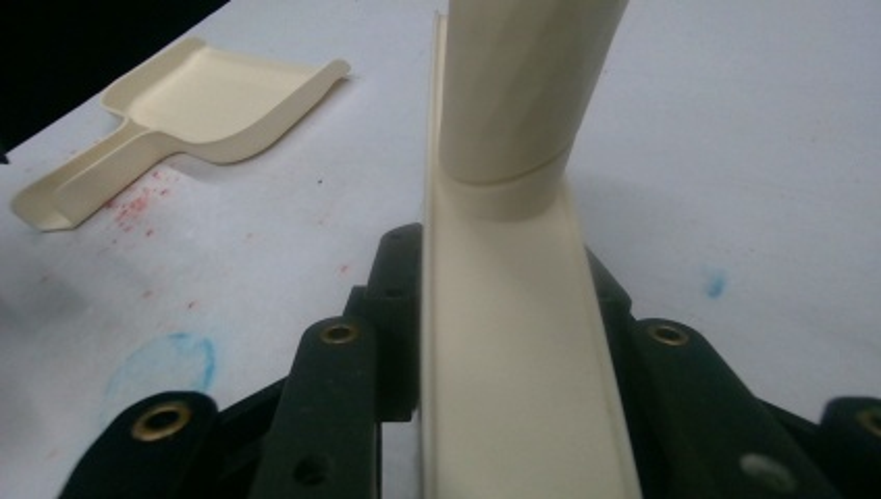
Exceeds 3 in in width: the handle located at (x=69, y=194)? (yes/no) no
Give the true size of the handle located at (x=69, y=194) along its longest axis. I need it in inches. 3.4 in
